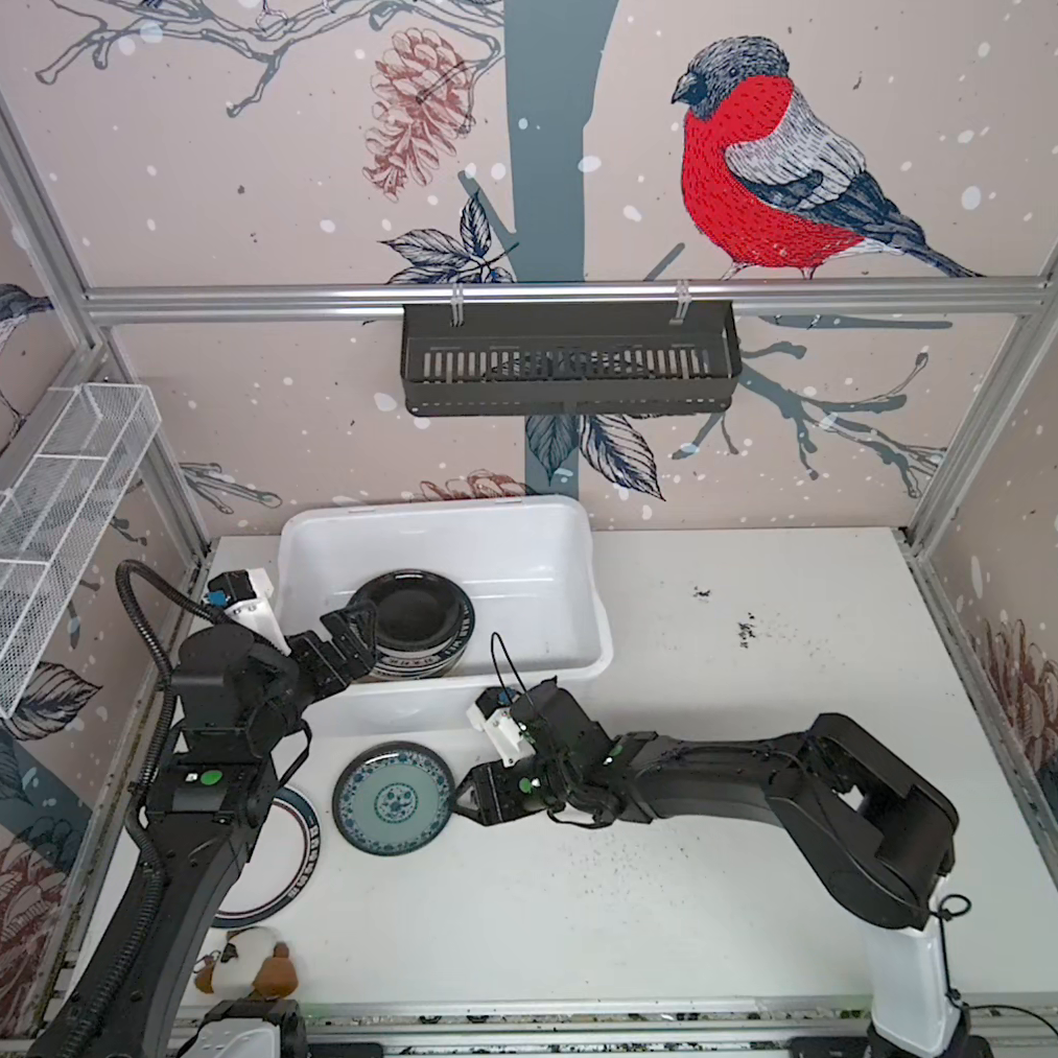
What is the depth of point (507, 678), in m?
0.881
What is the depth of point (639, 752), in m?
0.709
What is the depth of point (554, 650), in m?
1.109
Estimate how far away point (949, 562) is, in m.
1.260
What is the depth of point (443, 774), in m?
0.960
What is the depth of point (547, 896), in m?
0.874
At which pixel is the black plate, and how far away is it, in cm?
(427, 602), 111.4 cm
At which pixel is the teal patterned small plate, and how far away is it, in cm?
(393, 797), 95.1 cm
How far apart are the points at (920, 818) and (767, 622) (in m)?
0.624
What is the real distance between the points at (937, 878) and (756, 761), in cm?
14.9
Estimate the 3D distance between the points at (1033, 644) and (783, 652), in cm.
31.4
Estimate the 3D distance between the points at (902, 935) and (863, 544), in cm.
82.6
